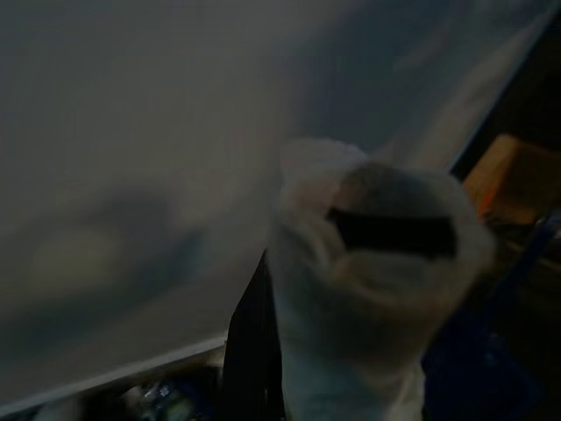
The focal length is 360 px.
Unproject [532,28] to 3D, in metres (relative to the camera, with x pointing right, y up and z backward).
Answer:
(0.203, 0.149, -0.294)

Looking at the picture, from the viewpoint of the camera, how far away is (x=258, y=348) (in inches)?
2.59

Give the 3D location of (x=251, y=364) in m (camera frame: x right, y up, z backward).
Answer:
(-0.006, -0.028, -0.064)

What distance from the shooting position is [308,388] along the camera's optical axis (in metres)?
0.061

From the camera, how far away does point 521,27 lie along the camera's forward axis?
11.39 inches

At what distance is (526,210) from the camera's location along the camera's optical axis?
0.927 meters

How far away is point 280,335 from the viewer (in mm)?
63

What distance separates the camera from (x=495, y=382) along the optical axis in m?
0.891

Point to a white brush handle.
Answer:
(368, 264)

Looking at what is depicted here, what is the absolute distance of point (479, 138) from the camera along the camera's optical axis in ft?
1.277

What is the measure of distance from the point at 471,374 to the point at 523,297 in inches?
9.47

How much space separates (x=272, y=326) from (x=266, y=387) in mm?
10

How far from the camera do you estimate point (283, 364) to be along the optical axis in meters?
0.064
